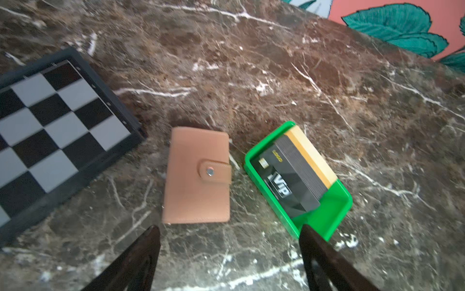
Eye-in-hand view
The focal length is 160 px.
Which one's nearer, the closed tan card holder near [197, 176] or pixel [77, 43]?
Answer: the closed tan card holder near [197, 176]
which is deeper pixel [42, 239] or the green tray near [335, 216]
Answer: the green tray near [335, 216]
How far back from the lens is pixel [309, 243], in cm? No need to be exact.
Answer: 8 cm
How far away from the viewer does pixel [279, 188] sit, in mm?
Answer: 214 mm
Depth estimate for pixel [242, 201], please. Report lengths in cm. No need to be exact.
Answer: 22 cm
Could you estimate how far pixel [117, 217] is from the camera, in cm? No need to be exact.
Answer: 18 cm
